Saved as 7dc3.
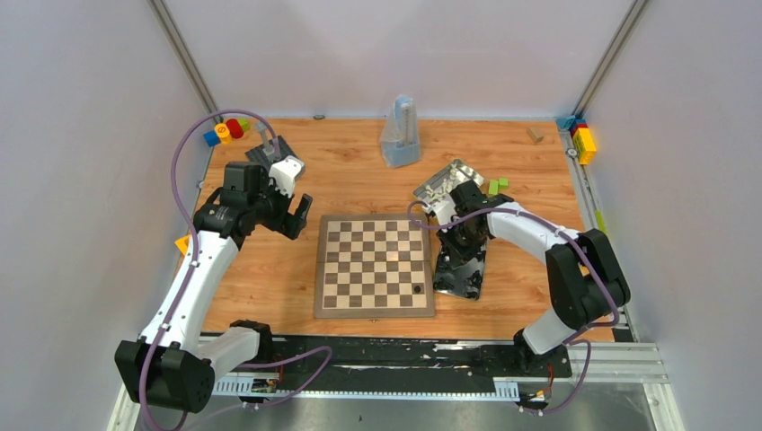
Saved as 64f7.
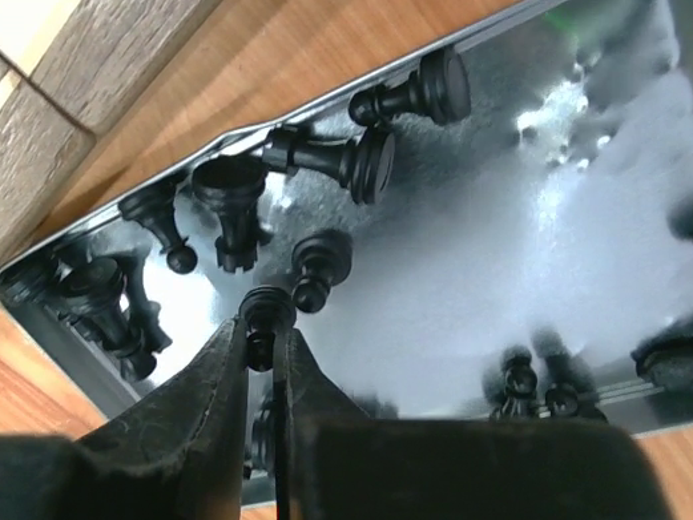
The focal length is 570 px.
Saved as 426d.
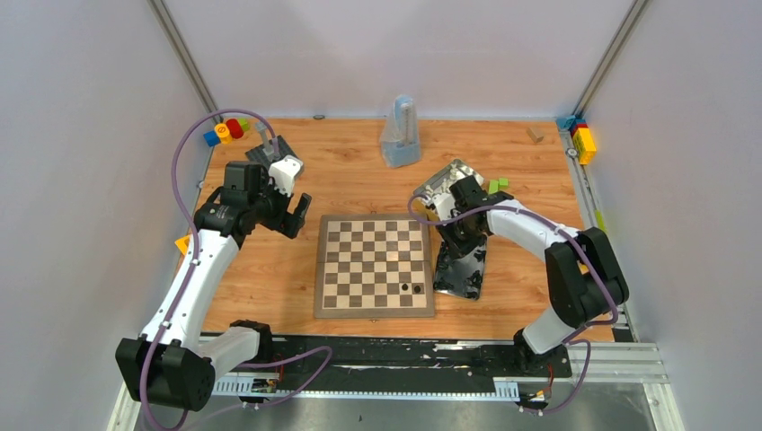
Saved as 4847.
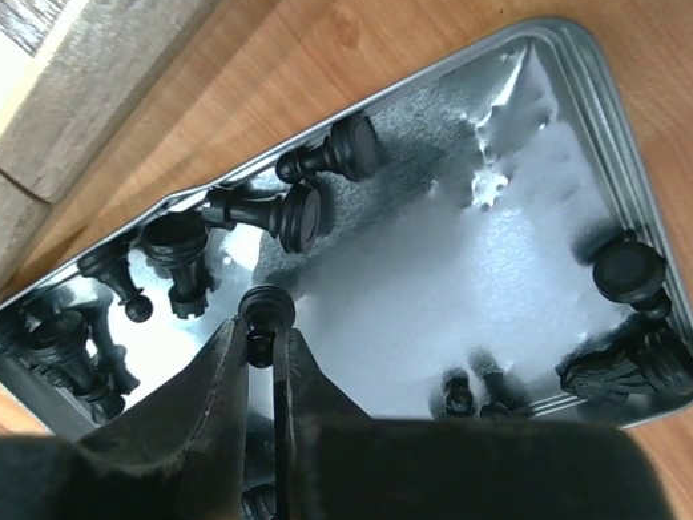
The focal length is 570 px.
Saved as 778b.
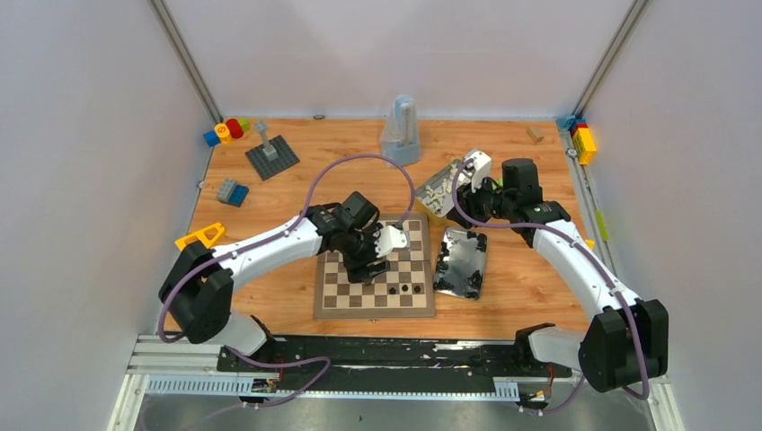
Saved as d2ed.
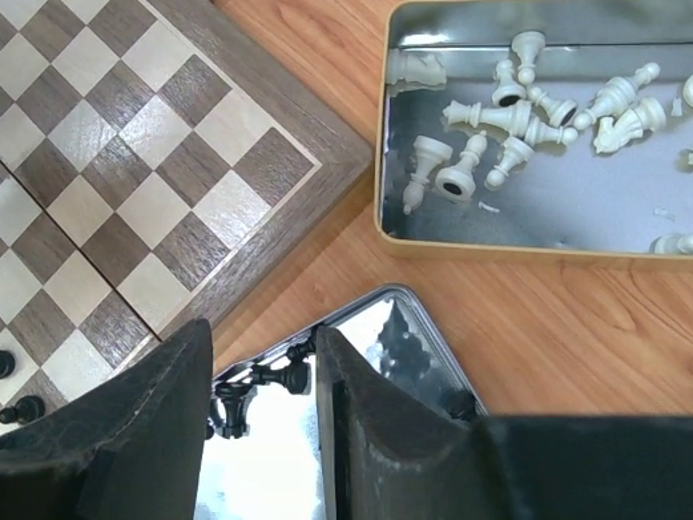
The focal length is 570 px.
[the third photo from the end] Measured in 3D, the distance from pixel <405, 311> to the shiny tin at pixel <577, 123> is 6.6 cm.
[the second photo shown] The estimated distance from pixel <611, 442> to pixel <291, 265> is 12.4 cm.
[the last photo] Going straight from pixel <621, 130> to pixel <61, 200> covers 28.7 cm.
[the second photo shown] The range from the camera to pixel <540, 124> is 12.9 cm.
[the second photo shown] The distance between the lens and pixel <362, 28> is 12.3 cm.
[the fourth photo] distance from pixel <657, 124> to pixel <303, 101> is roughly 8.1 cm
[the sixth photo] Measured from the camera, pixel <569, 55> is 30.4 cm away.
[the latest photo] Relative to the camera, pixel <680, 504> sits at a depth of 3.3 cm.
